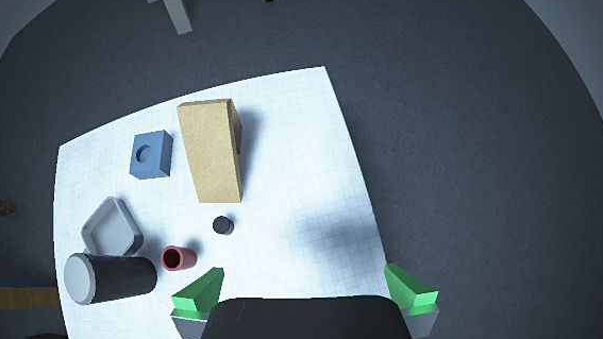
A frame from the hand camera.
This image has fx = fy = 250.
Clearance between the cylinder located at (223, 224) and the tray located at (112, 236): 119 mm
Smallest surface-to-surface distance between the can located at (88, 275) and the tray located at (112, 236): 8 mm
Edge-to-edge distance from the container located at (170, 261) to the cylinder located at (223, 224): 43 mm
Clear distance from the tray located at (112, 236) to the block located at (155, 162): 44 mm
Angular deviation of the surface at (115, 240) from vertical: 90°
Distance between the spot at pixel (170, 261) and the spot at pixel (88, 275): 112 mm
